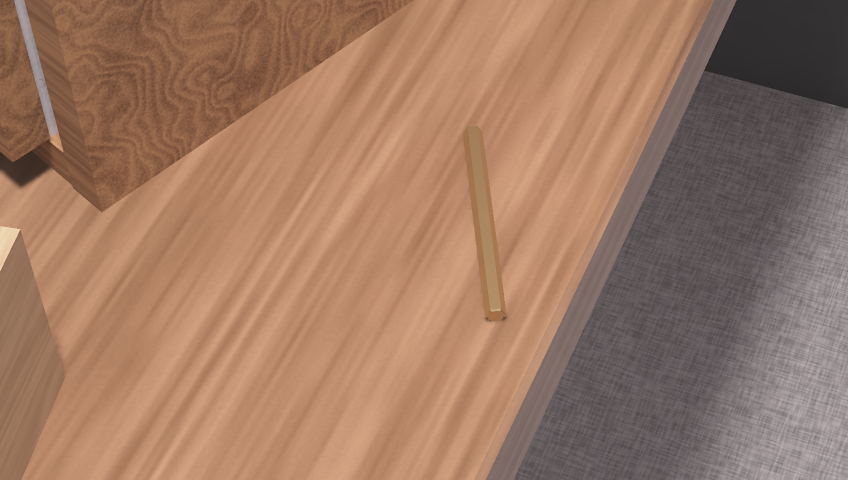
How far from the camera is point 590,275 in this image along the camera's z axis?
45.6cm

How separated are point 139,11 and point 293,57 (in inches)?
2.53

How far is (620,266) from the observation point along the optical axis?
1.35 m

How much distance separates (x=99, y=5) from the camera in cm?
42.0

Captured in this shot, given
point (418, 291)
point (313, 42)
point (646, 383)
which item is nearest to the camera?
point (418, 291)

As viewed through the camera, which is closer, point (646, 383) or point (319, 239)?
point (319, 239)

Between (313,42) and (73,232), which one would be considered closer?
(73,232)

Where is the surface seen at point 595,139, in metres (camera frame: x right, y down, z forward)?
(0.046, -0.027, 0.475)

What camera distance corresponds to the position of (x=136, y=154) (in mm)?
460

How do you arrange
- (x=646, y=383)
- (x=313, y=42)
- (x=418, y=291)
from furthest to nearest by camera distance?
(x=646, y=383) → (x=313, y=42) → (x=418, y=291)

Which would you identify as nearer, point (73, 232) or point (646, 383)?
point (73, 232)

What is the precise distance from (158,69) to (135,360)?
0.242 ft

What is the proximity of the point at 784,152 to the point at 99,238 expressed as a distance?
40.90 inches

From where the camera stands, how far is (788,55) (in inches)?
56.66

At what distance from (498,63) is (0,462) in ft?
0.59

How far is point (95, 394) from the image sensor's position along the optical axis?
0.42 meters

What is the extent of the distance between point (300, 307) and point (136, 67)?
2.83 inches

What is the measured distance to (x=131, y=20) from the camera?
43.1cm

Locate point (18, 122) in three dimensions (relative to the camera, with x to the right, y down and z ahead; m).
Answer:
(-0.102, -0.030, 0.449)

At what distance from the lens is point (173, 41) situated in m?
0.45

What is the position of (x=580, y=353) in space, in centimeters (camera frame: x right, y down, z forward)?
(11.4, 8.3, 129.9)

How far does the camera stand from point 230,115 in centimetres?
48.0

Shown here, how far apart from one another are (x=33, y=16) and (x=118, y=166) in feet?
0.17
